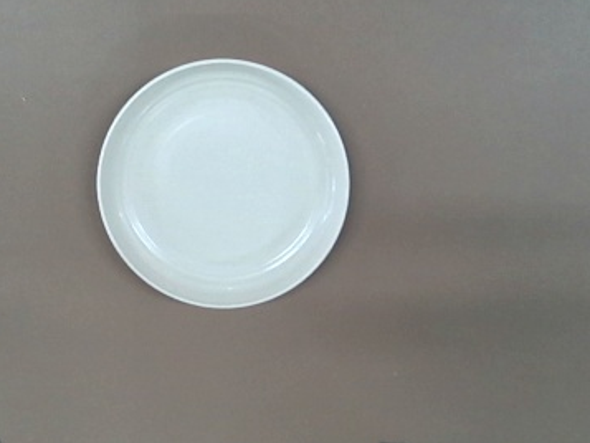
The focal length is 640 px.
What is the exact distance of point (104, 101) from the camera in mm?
502

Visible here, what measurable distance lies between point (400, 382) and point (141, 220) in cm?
26.7

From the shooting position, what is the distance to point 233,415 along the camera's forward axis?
0.567m

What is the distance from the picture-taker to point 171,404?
0.560 m

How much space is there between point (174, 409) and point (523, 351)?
311mm

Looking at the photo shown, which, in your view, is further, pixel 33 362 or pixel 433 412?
pixel 433 412

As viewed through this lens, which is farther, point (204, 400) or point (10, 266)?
point (204, 400)

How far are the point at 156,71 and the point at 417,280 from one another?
0.910 ft

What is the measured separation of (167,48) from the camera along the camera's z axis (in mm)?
498

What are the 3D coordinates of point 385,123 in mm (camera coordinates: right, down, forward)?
(72, -79, 526)

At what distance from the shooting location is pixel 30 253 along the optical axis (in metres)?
0.521

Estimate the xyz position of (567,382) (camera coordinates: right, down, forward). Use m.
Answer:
(0.240, 0.143, 0.585)

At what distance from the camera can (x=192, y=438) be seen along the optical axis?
1.866ft

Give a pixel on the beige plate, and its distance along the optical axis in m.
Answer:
(225, 182), 0.520 m

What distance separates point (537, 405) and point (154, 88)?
0.432m

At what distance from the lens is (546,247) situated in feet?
1.832

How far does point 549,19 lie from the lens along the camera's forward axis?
521 mm

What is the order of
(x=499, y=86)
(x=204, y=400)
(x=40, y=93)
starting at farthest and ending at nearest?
(x=204, y=400) > (x=499, y=86) > (x=40, y=93)
